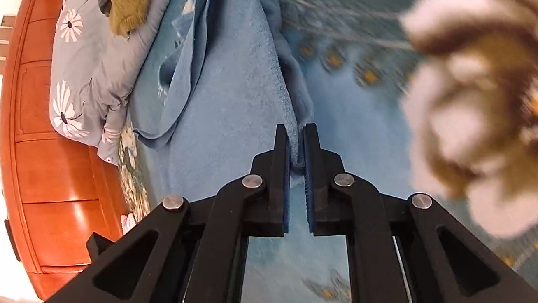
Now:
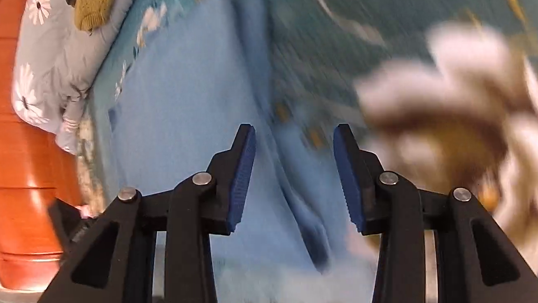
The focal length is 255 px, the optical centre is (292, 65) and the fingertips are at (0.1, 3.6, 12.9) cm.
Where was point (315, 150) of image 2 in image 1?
[370, 87]
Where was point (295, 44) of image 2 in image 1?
out of view
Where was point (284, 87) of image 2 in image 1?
[334, 35]
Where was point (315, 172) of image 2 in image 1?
[372, 108]
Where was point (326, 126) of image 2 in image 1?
[378, 63]
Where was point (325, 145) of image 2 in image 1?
[380, 80]
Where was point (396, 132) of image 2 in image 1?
[444, 53]
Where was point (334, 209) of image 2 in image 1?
[393, 142]
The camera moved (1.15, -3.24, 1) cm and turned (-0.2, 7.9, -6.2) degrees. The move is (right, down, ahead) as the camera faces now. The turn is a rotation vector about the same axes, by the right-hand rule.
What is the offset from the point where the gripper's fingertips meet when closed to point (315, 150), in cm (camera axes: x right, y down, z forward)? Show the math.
In image 1: (370, 87)
Lens distortion: small
With the camera's turn undone = (370, 87) rotated by (0.2, -7.9, 6.2) degrees = (330, 92)
Shift in y = 92 - 150 = -58 px
Pixels from centre = 92 - 65 = 27 px
Depth = (focal length * move down - pixels from centre * move ahead) / shift = (255 * (-3.24) - 27 * 1) / (-58) = (-826.2 - 27) / (-58) = -853.2 / (-58) = 14.7 cm
Right of the camera: about 1.4 cm
Down from the camera: about 5.1 cm
Offset = (right, down, depth) - fingertips = (1.4, 5.1, 14.7) - (0.1, 3.6, 12.9) = (1.3, 1.5, 1.8) cm
Between the fingers? no
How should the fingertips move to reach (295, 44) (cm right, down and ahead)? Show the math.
In image 1: out of view, so can't triangulate
Depth by eye: about 16.0 cm
Right of the camera = (x - centre x) * depth / focal length = (295 - 292) * 16.0 / 255 = 0.2 cm
Down from the camera = (y - centre y) * depth / focal length = (44 - 65) * 16.0 / 255 = -1.3 cm
Offset = (right, down, depth) - fingertips = (0.2, -1.3, 16.0) - (0.1, 3.6, 12.9) = (0.1, -4.9, 3.1) cm
Between the fingers? no
